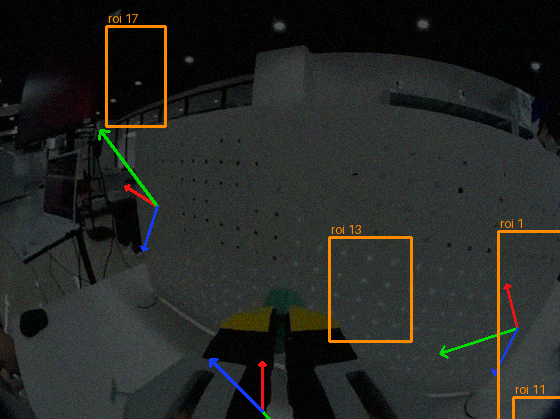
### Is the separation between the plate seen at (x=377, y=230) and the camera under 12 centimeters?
No

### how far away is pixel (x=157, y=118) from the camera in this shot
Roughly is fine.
436 centimeters, roughly.

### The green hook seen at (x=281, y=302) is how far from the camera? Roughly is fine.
The camera is 12 centimeters from the green hook seen at (x=281, y=302).

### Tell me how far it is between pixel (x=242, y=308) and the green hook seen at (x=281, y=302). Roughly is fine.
approx 19 centimeters

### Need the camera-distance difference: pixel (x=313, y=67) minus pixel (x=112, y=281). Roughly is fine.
I'd say 193 centimeters.

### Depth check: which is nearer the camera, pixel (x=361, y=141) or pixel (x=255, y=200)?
Pixel (x=361, y=141).

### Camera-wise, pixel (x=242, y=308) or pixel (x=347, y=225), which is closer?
Pixel (x=347, y=225), I think.

